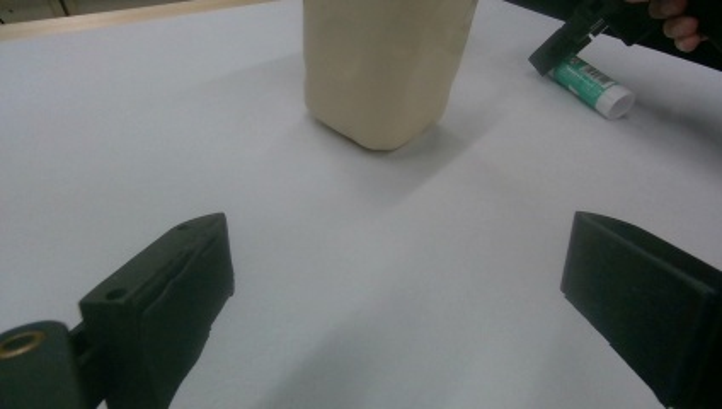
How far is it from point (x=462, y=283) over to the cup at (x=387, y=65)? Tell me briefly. A string stretched from point (x=462, y=283) to the cup at (x=387, y=65) would measure 0.117 metres.
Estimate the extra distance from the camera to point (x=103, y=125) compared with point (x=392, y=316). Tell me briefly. Compared with point (x=392, y=316), point (x=103, y=125) is farther from the lens by 0.069 metres.
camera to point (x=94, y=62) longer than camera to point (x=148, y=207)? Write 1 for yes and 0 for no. 1
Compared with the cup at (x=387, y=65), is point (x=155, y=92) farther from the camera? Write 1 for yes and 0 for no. 1
